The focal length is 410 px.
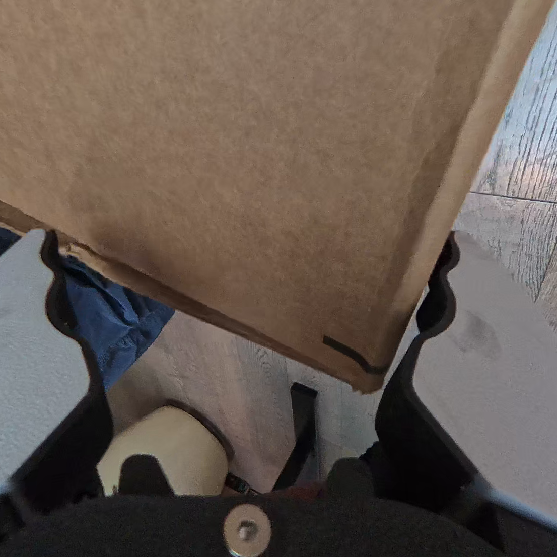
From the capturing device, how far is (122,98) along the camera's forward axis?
3.71 inches

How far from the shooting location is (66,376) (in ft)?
0.23

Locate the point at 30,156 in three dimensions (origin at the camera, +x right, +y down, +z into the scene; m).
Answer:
(-0.086, -0.042, 0.130)

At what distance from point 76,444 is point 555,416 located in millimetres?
80

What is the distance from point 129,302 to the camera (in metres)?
0.50

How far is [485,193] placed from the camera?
0.63m

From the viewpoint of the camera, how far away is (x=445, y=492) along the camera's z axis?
0.224 ft

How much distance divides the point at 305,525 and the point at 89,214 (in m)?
0.12

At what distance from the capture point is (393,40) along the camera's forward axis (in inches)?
2.37

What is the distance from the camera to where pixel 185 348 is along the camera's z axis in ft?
4.69

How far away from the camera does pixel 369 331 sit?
0.10m

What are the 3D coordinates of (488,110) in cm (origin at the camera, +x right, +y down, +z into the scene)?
(3.1, -2.6, 6.2)

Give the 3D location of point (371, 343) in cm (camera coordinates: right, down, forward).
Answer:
(2.2, 1.6, 10.5)

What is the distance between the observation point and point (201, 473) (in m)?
1.61
